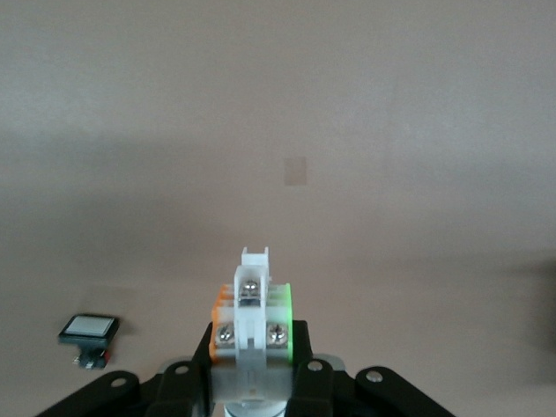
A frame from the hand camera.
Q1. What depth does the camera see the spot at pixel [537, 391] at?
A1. approximately 43.6 cm

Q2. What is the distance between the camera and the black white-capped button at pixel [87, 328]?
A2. approximately 36.3 cm

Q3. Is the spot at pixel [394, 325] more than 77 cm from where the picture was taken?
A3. no

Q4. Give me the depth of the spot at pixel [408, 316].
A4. approximately 40.3 cm

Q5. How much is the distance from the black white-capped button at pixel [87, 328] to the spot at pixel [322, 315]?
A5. approximately 25.8 cm

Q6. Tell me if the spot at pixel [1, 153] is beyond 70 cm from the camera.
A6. no

